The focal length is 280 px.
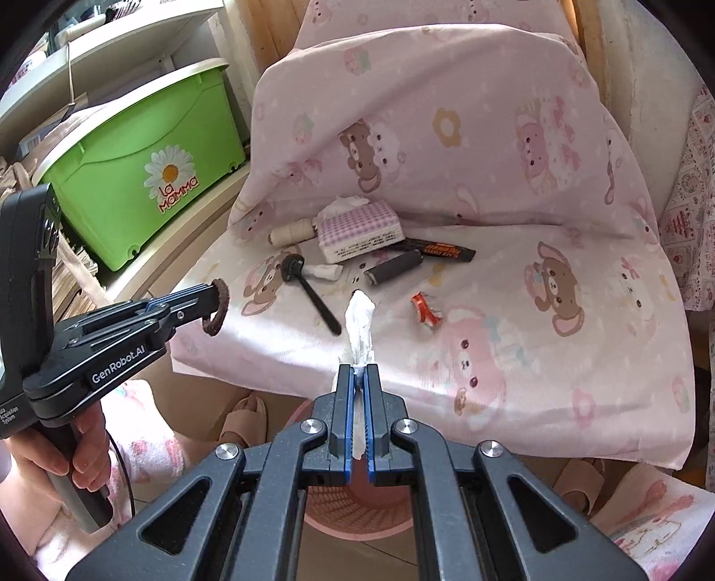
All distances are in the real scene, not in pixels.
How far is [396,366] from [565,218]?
0.226 meters

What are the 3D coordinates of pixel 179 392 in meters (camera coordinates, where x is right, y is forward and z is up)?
(-0.385, 0.482, -0.198)

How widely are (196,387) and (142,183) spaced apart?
442mm

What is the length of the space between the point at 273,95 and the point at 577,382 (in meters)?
0.357

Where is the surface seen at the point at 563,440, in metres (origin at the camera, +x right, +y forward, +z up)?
(0.126, 0.117, -0.085)

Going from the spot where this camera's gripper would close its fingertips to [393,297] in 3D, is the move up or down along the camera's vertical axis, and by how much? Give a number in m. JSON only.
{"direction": "up", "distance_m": 0.040}

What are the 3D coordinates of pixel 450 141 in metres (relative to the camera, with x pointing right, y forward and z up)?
(0.080, 0.198, 0.138)

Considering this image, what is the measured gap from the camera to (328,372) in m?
0.187

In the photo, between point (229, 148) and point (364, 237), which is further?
point (229, 148)

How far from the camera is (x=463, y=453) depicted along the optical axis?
0.068 meters

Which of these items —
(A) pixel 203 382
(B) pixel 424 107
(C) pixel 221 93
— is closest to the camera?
(B) pixel 424 107

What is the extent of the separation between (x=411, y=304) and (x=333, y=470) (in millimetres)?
155

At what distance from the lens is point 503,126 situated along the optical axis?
0.548ft

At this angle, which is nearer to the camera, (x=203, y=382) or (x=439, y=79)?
(x=439, y=79)

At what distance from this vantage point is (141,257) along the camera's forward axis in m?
0.380

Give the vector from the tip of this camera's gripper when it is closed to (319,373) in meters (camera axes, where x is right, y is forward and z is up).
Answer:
(-0.028, 0.060, -0.015)

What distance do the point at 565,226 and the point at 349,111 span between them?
9.49 inches

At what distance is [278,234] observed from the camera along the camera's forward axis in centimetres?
28.8

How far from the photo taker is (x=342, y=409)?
88 millimetres

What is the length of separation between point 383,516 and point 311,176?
1.697 feet

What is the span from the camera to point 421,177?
239 mm

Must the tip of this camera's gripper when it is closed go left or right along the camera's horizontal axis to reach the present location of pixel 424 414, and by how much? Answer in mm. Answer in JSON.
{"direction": "right", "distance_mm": 40}

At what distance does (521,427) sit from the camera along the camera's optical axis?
0.130 meters

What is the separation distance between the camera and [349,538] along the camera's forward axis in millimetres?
249

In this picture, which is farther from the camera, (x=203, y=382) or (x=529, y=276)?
(x=203, y=382)

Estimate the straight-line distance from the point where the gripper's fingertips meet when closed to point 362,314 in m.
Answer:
0.031

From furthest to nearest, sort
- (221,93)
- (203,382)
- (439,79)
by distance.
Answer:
(203,382)
(221,93)
(439,79)
